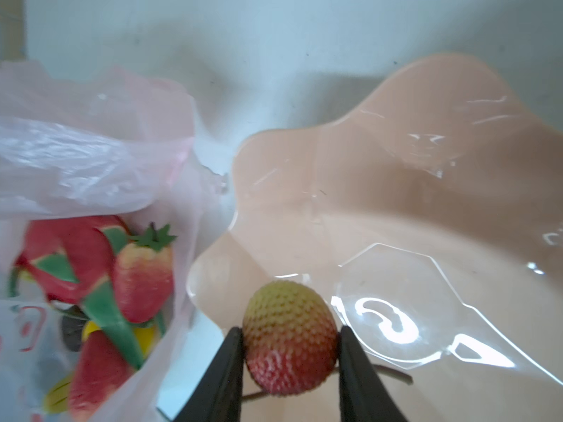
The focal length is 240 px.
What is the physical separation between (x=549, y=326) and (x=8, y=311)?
1.577 ft

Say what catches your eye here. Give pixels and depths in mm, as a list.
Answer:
- yellow fruit (144,336): 253 mm
- peach bowl (456,183): 118 mm
- bumpy red-yellow fruit (289,328): 81 mm
- dragon fruit (66,248): 236 mm
- strawberry (144,277): 226 mm

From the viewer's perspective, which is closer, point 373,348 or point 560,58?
point 560,58

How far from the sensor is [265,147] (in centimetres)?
13.1

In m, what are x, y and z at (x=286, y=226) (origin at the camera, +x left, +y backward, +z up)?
(-0.004, -0.166, -0.010)

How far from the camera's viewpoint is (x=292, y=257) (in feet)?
0.582

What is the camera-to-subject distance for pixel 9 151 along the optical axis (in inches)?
5.01

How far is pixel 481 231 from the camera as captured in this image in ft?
0.401

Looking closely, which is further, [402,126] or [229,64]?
[229,64]

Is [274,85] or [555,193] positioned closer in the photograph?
[555,193]

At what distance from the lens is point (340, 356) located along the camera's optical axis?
0.256 feet

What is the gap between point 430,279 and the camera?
14.8cm

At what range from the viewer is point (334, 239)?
170 millimetres

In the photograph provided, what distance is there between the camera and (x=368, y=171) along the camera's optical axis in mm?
133

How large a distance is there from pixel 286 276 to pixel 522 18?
0.658 ft

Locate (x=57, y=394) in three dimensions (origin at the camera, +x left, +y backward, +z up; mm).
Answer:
(251, -279, -192)

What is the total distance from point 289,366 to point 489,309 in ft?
0.424

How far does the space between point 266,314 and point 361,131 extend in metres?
0.092
